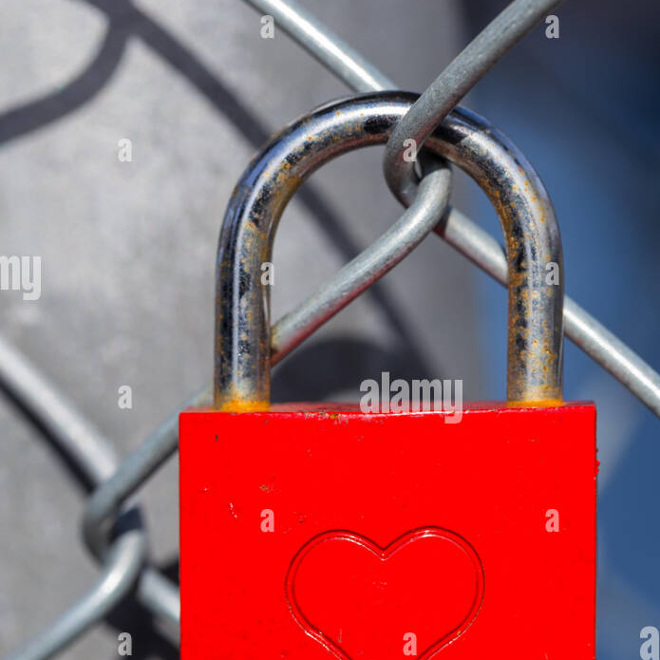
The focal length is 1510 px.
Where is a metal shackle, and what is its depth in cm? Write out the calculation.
Position in the image: (359, 134)
Edges: (219, 242), (560, 239)
Span in the image = sqrt((560 - 219)^2 + (242 - 239)^2) = 341 px
Real span: about 3.3 cm
Depth = focal length * real span / span in the image = 1510 * 3.3 / 341 = 14.6 cm
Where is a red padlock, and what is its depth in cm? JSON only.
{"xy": [386, 506], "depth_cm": 14.5}
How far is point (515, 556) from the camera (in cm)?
14.6
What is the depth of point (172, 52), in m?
0.164
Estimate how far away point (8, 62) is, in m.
0.163
